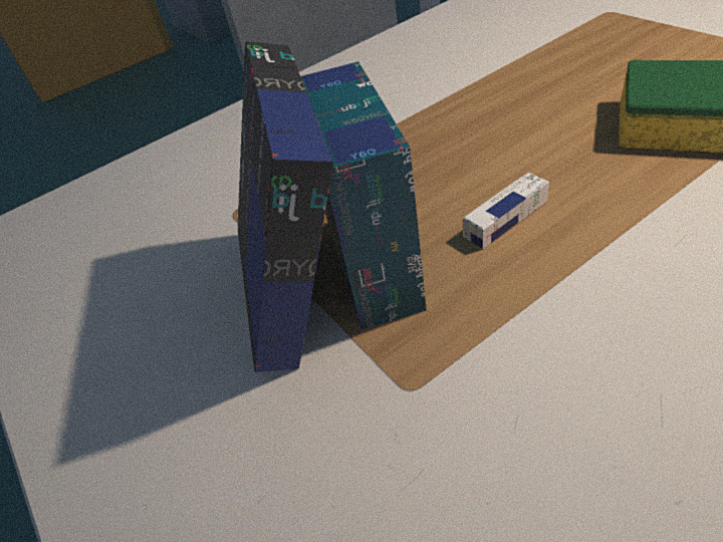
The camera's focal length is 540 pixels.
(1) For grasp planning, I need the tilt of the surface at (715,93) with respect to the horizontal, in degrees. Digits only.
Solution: 0
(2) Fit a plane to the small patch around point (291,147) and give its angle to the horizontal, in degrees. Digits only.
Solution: 19
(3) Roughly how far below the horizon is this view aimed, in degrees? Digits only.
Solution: 44
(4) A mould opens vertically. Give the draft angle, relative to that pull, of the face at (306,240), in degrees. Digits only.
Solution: 0
